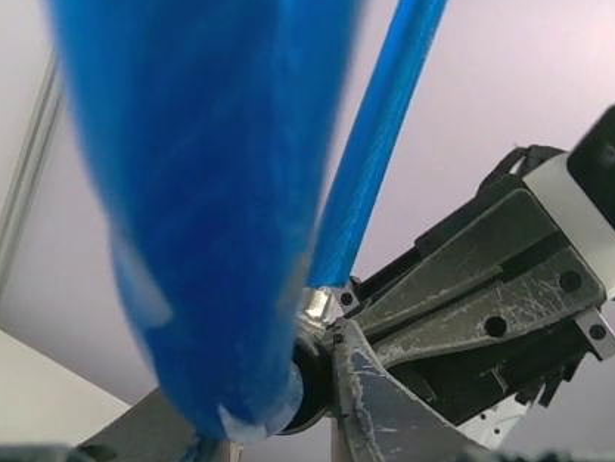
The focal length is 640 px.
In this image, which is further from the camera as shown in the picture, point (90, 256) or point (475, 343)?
point (90, 256)

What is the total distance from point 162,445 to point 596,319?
20.3 centimetres

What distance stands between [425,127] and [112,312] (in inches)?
22.53

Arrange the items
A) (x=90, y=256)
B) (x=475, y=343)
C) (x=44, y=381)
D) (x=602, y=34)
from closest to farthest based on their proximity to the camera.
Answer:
(x=475, y=343)
(x=602, y=34)
(x=44, y=381)
(x=90, y=256)

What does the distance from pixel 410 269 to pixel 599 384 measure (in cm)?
72.4

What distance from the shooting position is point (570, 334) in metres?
0.239

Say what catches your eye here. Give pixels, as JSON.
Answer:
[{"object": "blue cable lock", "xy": [213, 120]}]

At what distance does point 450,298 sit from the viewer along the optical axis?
23.2cm

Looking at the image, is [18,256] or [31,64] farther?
[18,256]

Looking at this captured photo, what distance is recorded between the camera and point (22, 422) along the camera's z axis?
80.9 cm

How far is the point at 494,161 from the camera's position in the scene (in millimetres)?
868

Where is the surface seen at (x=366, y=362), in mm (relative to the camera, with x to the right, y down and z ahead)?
(10, 23, 112)

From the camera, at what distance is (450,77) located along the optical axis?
879 millimetres

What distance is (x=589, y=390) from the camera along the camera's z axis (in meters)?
0.855

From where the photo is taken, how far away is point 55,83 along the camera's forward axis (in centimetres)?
102.1

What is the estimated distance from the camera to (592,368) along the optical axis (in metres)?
0.854

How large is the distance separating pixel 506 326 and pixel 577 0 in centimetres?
74.8

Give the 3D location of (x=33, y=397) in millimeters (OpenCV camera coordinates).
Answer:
(-387, 235, 873)
